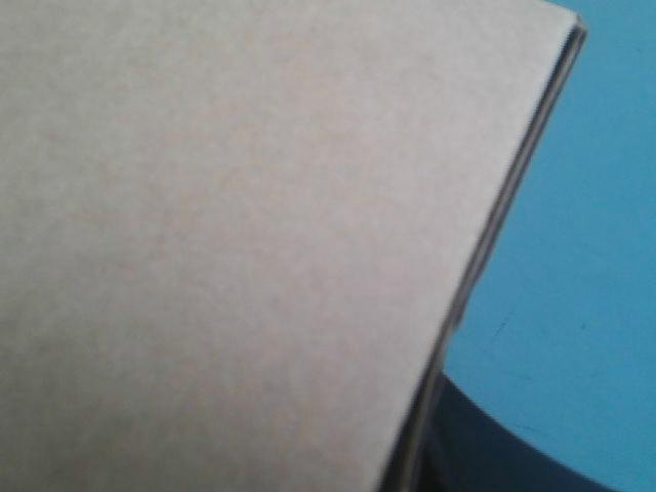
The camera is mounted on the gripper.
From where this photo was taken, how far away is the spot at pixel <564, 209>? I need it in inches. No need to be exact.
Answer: The spot at pixel <564, 209> sits about 10in away.
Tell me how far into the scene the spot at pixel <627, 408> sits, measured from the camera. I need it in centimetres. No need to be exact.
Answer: 22cm or so.
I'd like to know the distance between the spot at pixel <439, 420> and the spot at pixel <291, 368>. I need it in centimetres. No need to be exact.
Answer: Just about 3cm.
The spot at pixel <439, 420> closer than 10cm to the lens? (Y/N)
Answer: Y
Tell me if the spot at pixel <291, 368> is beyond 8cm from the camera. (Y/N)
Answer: N
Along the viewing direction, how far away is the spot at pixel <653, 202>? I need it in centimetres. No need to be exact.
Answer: Roughly 25cm from the viewpoint.
